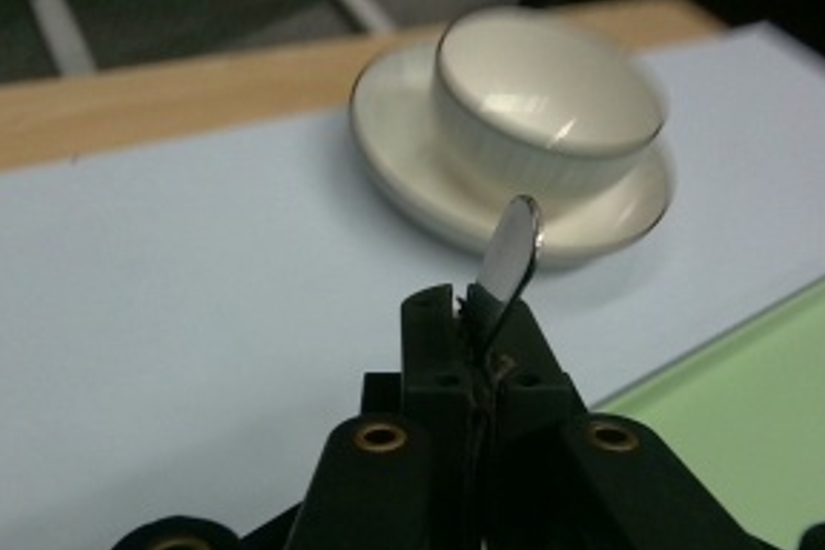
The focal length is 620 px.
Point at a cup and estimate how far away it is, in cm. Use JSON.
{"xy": [545, 101], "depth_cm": 34.2}
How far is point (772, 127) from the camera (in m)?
0.469
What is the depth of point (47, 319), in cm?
25.0
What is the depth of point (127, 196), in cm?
29.8
